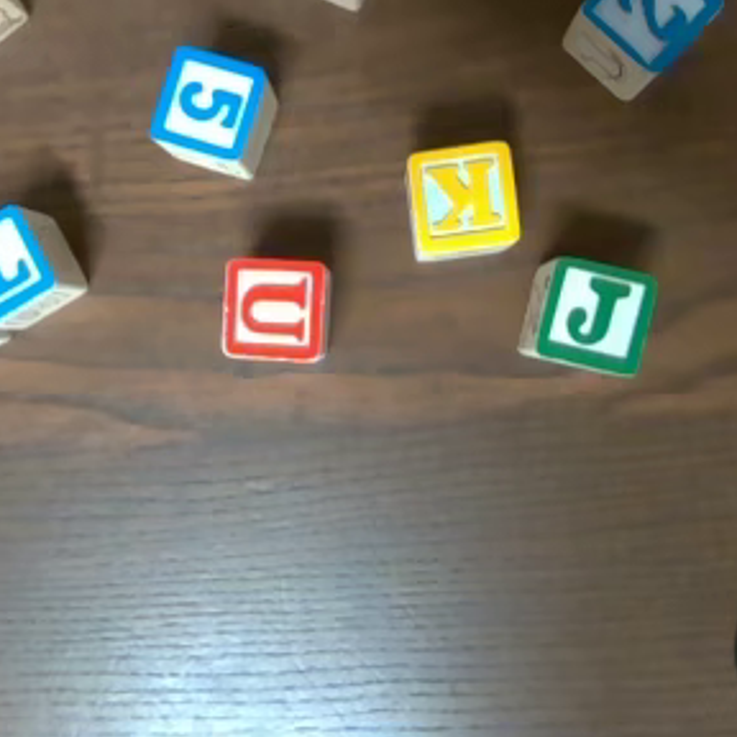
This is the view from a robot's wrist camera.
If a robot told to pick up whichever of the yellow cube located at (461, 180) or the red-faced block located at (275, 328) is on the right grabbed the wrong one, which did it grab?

the red-faced block

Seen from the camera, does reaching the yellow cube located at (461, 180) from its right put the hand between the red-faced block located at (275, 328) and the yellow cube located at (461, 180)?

no

